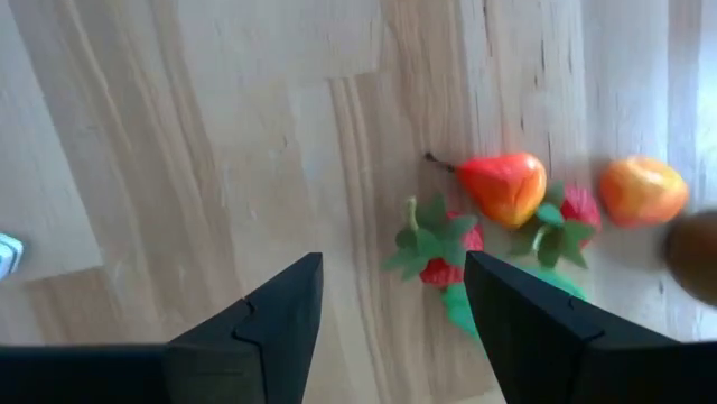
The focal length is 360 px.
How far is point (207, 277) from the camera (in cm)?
15.6
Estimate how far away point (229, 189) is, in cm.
15.1
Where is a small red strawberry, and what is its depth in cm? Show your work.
Pixel: (439, 235)
Edges: (423, 281), (449, 213)
Span in pixels = √((449 - 423)² + (281 - 213)²) = 73 px
Physical span ≈ 3.0 cm
Distance from the camera = focal length × physical span / span in pixels = 360 × 3.0 / 73 = 14.8 cm
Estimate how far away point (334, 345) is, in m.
0.173
